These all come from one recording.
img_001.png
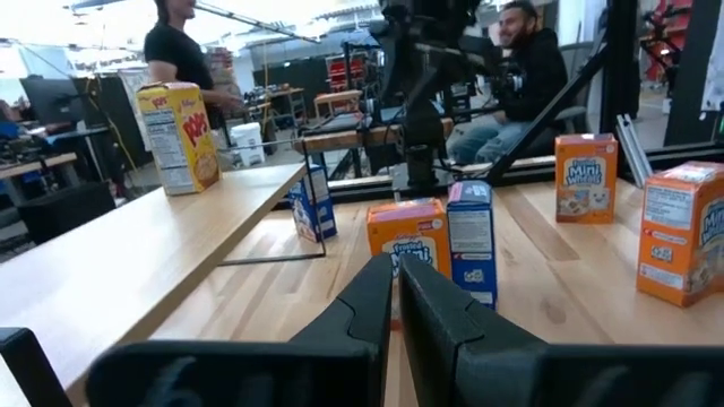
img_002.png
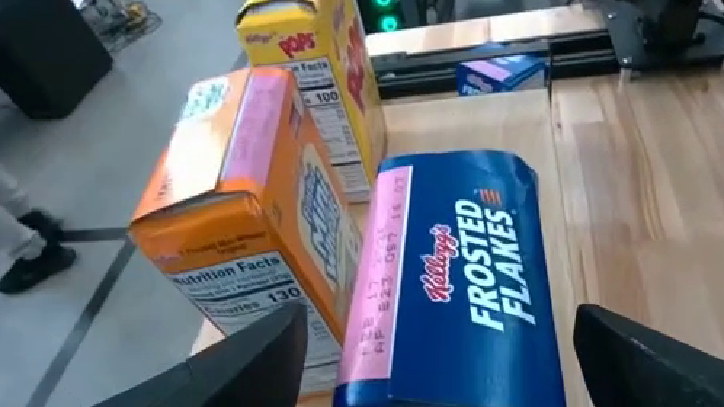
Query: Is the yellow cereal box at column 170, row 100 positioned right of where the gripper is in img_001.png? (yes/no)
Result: no
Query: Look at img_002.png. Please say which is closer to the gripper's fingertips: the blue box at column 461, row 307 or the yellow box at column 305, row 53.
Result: blue box
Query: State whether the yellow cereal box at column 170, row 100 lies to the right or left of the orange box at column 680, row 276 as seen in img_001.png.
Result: left
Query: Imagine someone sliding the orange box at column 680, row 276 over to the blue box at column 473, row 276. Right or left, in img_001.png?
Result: left
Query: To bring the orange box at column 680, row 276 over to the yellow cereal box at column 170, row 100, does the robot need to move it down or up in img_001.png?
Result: up
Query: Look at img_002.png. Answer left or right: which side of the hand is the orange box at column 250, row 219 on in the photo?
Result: left
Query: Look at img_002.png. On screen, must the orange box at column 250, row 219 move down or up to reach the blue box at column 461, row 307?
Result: down
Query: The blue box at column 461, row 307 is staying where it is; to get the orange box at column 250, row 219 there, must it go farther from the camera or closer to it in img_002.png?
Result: closer
